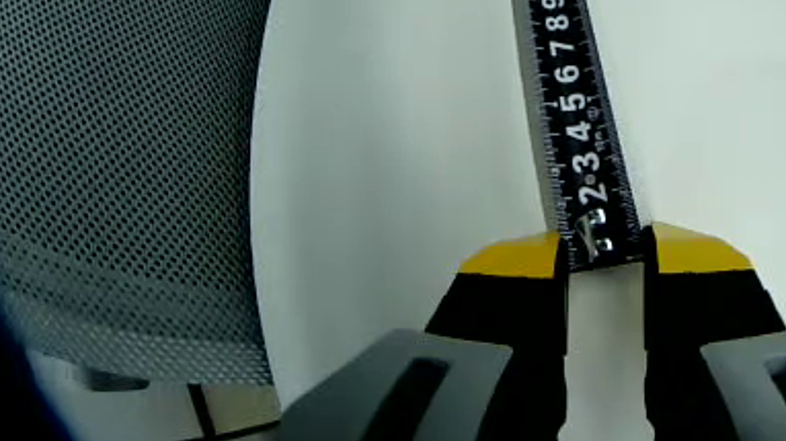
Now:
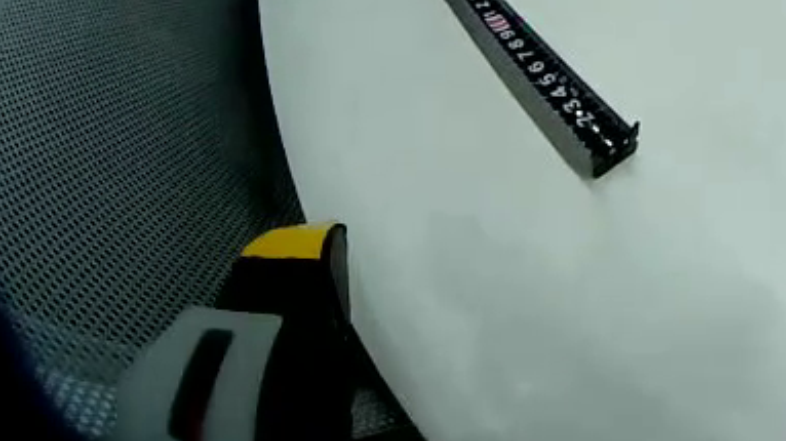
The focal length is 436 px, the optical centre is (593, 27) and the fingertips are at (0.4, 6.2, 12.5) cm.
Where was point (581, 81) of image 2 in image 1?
[613, 129]
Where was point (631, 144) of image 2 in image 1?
[630, 259]
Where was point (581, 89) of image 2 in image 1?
[609, 143]
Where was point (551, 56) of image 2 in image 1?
[593, 65]
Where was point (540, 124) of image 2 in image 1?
[537, 160]
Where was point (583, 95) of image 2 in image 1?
[608, 154]
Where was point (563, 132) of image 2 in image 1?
[554, 195]
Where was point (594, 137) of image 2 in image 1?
[587, 232]
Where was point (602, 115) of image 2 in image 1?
[616, 202]
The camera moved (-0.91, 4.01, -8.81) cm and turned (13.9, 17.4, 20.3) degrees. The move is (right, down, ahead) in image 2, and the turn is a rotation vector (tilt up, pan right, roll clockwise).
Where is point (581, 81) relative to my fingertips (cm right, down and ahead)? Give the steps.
Match in image 1: (613, 129)
Lens distortion: small
Without the rotation = (613, 129) rotated by (-13.9, -17.4, -20.3) degrees = (535, 261)
Disparity in y = 261 - 81 = 180 px
Pixels from centre = 261 - 27 = 234 px
Depth = (focal length × move down - pixels from centre × move ahead) / disparity = (436 × 4.01 - 234 × (-8.81)) / 180 = (1748.36 - (-2061.54)) / 180 = 3809.9 / 180 = 21.2 cm
Right of the camera = (x - centre x) × depth / focal length = (581 - 593) × 21.2 / 436 = -0.6 cm
Down from the camera = (y - centre y) × depth / focal length = (81 - 27) × 21.2 / 436 = 2.6 cm
From the fingertips = (right, down, depth) - fingertips = (-0.6, 2.6, 21.2) - (0.4, 6.2, 12.5) = (-1.0, -3.6, 8.7) cm
Would closing now pinch that exact spot? no
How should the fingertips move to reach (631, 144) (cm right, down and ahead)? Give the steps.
Match in image 1: (630, 259)
Lens distortion: large, but it mostly cancels out here
Without the rotation = (630, 259) rotated by (-13.9, -17.4, -20.3) degrees = (607, 404)
Disparity in y = 404 - 144 = 260 px
Pixels from centre = 404 - 27 = 377 px
Depth = (focal length × move down - pixels from centre × move ahead) / disparity = (436 × 4.01 - 377 × (-8.81)) / 260 = (1748.36 - (-3321.37)) / 260 = 5069.73 / 260 = 19.5 cm
Right of the camera ≈ 1.7 cm
Down from the camera ≈ 5.4 cm
From the fingertips = (right, down, depth) - fingertips = (1.7, 5.4, 19.5) - (0.4, 6.2, 12.5) = (1.3, -0.8, 7.0) cm
Would closing now pinch that exact spot? no
